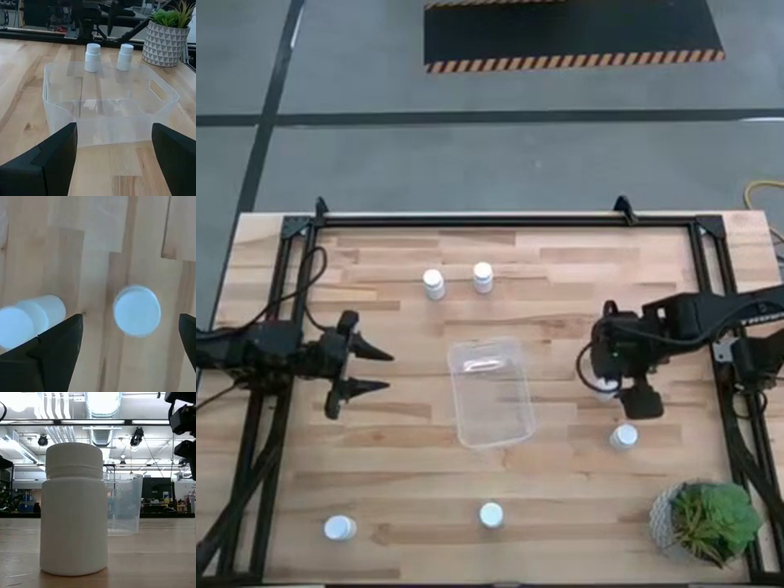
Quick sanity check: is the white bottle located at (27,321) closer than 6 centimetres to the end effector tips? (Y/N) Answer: N.
